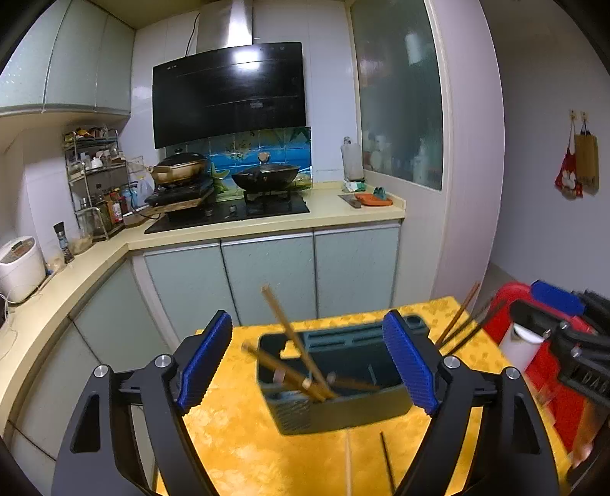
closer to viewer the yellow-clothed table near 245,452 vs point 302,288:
the yellow-clothed table near 245,452
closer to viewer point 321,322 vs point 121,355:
point 321,322
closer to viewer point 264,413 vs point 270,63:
point 264,413
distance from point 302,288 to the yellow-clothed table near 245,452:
77.9 centimetres
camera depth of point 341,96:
120.1 centimetres
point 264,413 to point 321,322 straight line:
24.6 centimetres
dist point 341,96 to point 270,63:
46.8 centimetres
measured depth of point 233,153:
124.8 centimetres
